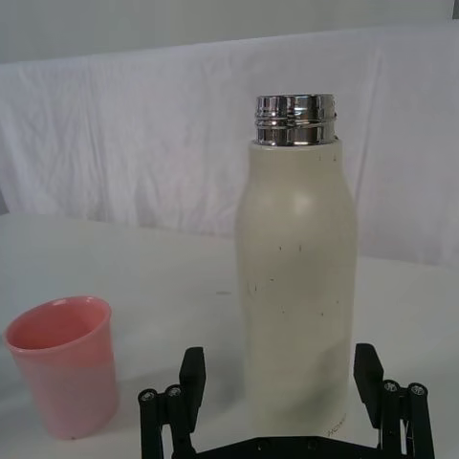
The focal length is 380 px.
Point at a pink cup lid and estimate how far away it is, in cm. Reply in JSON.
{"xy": [64, 363], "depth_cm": 23.9}
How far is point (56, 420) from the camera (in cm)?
26.0
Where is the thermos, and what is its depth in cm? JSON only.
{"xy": [295, 288], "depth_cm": 16.9}
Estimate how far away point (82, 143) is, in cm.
78.0
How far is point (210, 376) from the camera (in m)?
0.329
